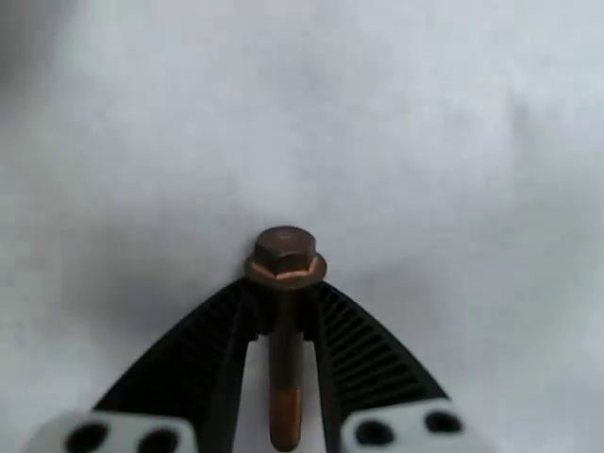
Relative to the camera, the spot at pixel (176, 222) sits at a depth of 125 mm.
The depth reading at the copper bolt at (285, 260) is 117 mm.
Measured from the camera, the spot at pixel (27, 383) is 143 mm away.
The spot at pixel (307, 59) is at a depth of 112 mm.
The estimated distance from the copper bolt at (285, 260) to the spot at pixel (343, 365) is 34 mm.
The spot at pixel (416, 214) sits 131 mm from the camera.
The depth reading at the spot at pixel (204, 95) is 112 mm.
